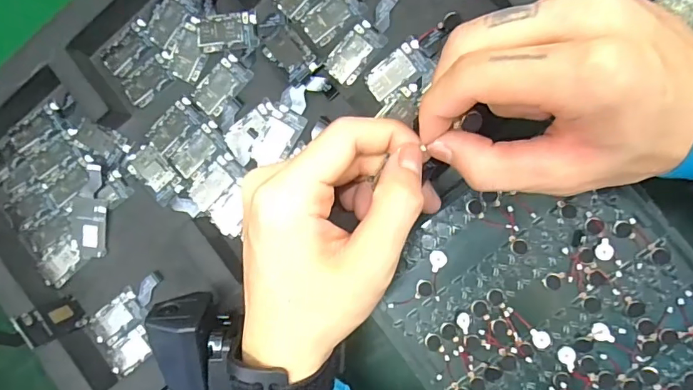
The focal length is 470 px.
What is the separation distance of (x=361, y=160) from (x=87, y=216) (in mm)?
200

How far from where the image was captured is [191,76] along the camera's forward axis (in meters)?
0.302

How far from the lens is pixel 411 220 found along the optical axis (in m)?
0.198

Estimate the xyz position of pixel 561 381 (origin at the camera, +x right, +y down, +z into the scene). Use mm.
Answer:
(126, 109, 270)

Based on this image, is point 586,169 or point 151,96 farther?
point 151,96

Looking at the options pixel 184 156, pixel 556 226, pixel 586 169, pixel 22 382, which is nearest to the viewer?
pixel 586 169

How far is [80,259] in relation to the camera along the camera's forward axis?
1.039 feet

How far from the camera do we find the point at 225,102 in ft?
0.980

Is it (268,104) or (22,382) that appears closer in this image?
(268,104)

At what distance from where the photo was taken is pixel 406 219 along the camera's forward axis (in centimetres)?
19.6

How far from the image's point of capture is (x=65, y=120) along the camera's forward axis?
1.049 feet

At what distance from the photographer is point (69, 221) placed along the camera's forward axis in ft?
1.036

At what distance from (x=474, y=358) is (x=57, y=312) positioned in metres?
0.265

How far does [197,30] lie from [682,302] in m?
0.331

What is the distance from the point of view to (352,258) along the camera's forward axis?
0.655 ft

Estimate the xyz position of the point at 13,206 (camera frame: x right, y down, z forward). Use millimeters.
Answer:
(-226, 8, 327)

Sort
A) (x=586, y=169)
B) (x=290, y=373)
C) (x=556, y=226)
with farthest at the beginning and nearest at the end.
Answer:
(x=556, y=226) → (x=290, y=373) → (x=586, y=169)

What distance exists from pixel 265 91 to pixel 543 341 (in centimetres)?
22.5

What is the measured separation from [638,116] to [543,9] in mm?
52

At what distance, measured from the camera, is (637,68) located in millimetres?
156

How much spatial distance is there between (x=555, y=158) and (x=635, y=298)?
13.3 centimetres

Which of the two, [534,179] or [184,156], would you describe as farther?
[184,156]

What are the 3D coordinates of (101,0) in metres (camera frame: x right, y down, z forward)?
(-0.152, -0.122, 0.299)
